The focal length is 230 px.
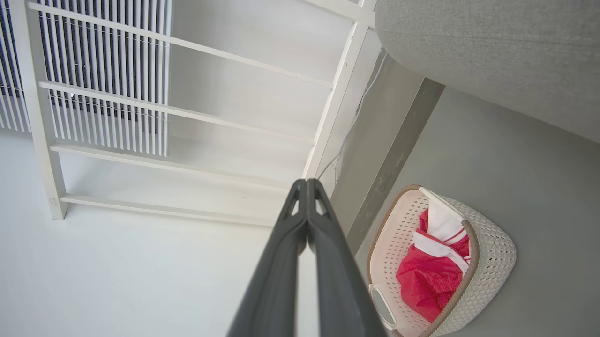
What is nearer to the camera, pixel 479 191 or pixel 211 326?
pixel 479 191

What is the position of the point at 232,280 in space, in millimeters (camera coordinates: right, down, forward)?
(-275, 459, 912)

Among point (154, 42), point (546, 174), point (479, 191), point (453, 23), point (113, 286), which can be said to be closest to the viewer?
point (453, 23)

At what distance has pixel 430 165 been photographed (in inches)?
24.75

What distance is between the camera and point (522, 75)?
0.18 metres

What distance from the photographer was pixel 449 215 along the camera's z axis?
48.9 cm

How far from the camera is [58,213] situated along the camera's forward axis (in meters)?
0.79

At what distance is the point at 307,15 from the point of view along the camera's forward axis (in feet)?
2.81

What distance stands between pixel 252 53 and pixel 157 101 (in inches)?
15.50

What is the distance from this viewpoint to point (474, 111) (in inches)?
20.71

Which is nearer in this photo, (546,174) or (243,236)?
(546,174)

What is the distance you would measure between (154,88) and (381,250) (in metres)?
0.81

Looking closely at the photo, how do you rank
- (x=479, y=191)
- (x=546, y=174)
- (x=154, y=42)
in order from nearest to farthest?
(x=546, y=174) < (x=479, y=191) < (x=154, y=42)

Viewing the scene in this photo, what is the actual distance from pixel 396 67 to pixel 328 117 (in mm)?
272

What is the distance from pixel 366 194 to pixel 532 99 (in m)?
0.61

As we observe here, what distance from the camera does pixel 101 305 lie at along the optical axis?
75.8 centimetres

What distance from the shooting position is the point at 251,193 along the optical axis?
3.379ft

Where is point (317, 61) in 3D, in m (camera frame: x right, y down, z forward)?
(0.066, -0.431, 0.942)

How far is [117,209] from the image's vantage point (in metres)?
0.86

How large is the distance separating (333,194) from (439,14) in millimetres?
862

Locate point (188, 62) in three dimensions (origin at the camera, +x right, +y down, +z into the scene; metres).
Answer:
(-0.433, -0.399, 0.870)

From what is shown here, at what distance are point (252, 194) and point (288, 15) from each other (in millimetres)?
736

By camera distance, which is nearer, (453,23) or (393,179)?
(453,23)
